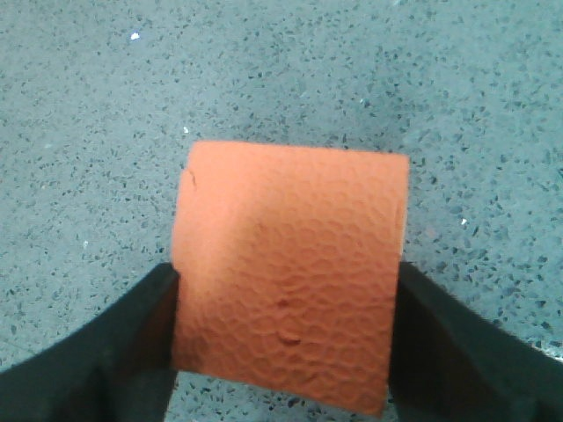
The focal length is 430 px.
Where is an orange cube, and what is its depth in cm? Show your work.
Location: (290, 280)
Edge pixels: (271, 389), (297, 146)
Span in pixels = √((297 − 271)² + (389 − 146)²) = 244 px
Physical span ≈ 5.7 cm
Distance from the camera = focal length × physical span ÷ span in pixels = 430 × 5.7 ÷ 244 = 10.0 cm
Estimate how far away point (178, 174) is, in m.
0.19
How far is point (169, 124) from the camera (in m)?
0.20
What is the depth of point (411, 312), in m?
0.09
